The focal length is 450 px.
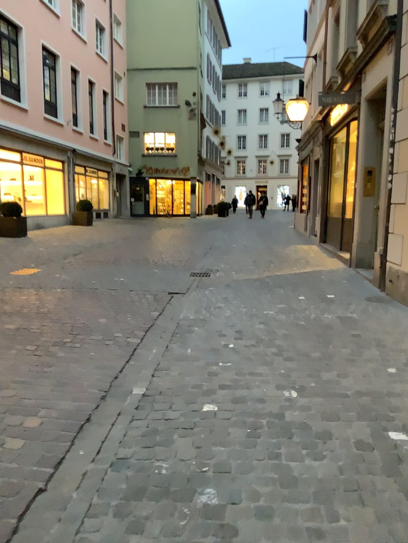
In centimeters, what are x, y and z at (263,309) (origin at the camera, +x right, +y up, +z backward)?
(65, -48, -484)

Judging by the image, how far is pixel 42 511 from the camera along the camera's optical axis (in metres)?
1.82

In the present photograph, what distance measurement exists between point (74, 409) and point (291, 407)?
1283mm

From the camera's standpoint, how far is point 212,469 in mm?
2078

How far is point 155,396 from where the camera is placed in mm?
2838

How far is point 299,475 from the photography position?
6.66ft

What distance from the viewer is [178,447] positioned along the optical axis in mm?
2260

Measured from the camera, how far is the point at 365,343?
375cm

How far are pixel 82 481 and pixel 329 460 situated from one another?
1.15 meters

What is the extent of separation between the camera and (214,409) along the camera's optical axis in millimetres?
2662

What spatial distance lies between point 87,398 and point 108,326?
1.45 metres

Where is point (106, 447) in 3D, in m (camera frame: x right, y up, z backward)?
(-0.49, -0.92, -2.27)

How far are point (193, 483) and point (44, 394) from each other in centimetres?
126

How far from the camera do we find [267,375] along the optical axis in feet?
10.3

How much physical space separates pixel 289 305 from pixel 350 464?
2943 mm

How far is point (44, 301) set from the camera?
15.9 feet

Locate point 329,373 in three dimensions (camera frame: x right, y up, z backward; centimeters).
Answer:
(89, -76, -316)
